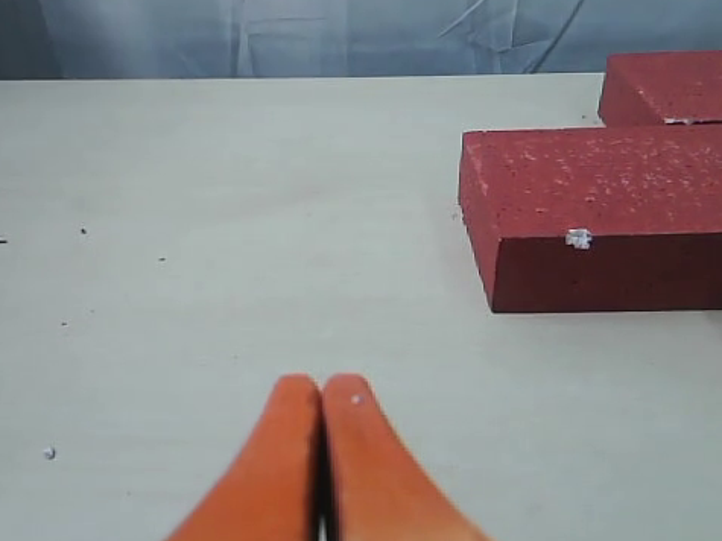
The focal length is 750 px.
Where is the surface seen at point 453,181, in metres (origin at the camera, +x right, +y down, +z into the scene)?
(0.064, -0.061, 0.518)

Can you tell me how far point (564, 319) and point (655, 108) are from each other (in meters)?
0.18

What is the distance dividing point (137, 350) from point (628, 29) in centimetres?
52.6

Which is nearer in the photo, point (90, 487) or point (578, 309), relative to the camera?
point (90, 487)

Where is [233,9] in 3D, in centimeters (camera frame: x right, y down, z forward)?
(-11.6, -23.7, 66.5)

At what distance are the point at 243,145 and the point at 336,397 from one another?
0.48 m

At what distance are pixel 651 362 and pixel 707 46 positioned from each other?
1.405 feet

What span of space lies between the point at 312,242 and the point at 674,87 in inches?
10.70

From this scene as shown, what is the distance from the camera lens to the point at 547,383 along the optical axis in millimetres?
365

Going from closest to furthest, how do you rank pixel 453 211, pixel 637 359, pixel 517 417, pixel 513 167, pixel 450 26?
pixel 517 417
pixel 637 359
pixel 513 167
pixel 453 211
pixel 450 26

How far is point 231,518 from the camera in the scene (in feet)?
0.26

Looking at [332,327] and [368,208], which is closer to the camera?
[332,327]

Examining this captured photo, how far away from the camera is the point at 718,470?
0.33m

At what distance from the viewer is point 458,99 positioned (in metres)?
0.63

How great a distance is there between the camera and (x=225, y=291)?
1.378 ft

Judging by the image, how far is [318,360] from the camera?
0.38 m

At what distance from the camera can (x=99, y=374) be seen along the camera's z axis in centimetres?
36.7

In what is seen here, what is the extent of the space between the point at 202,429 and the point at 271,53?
0.45 meters

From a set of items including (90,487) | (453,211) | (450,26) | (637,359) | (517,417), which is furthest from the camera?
(450,26)

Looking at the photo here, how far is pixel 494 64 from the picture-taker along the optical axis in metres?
0.70

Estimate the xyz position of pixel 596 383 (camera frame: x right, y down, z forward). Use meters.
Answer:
(0.110, 0.053, 0.366)

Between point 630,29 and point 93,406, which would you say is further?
point 630,29

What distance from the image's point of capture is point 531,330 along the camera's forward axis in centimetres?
39.5
